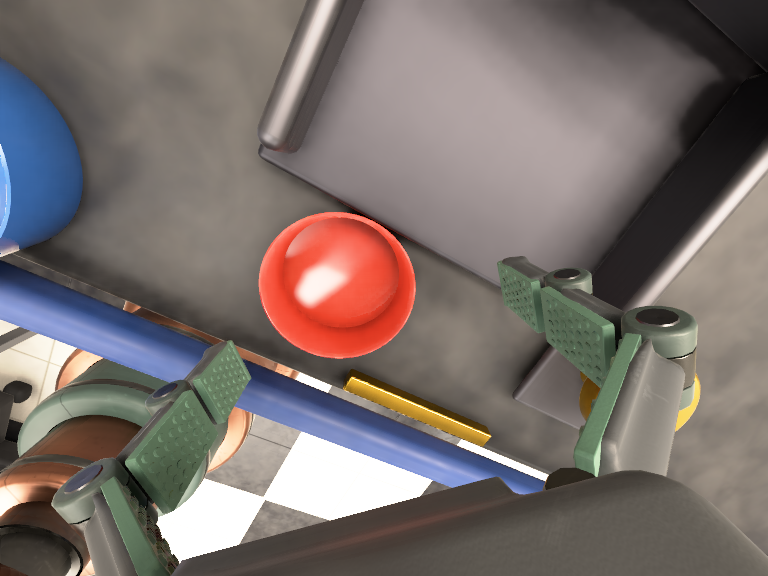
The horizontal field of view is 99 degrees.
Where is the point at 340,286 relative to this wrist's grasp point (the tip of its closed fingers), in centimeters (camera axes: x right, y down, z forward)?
(-2.1, -1.8, 5.1)

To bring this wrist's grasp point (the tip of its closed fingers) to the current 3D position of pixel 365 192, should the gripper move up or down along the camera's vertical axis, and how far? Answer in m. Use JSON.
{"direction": "up", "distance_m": 0.074}

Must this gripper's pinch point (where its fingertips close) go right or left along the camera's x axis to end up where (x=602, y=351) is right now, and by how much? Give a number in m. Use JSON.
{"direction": "right", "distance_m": 0.072}

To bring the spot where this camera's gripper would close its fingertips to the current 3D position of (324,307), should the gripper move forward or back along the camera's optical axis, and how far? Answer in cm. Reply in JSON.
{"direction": "forward", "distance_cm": 5.5}

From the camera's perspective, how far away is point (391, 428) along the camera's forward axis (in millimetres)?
240

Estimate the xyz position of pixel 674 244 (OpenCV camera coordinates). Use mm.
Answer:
(154, -23, 174)

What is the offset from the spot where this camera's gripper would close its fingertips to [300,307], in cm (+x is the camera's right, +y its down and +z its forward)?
(-4.9, -0.4, 5.4)

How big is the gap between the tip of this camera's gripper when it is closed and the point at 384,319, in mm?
52

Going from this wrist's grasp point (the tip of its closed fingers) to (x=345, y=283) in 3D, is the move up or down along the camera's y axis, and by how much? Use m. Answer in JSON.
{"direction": "up", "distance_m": 0.020}

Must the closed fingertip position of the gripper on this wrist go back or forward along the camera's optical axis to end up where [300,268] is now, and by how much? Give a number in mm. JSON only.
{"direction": "forward", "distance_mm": 45}

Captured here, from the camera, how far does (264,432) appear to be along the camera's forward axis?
1.284 meters

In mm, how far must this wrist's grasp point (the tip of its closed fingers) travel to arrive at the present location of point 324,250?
66

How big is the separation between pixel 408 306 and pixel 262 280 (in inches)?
3.37

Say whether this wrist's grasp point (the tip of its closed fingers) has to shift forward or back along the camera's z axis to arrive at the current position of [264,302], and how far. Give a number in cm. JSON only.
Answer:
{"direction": "forward", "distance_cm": 2.1}

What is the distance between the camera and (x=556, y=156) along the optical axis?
19.3 centimetres

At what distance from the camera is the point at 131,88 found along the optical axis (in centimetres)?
18.3

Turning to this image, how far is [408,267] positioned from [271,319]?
0.283 ft

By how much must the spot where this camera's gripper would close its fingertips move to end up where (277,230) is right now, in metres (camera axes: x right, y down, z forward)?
(-0.062, -0.055, 0.045)

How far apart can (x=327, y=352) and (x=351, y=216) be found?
86 mm

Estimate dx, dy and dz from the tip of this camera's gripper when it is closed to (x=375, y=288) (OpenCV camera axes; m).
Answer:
(0.002, -0.017, 0.053)
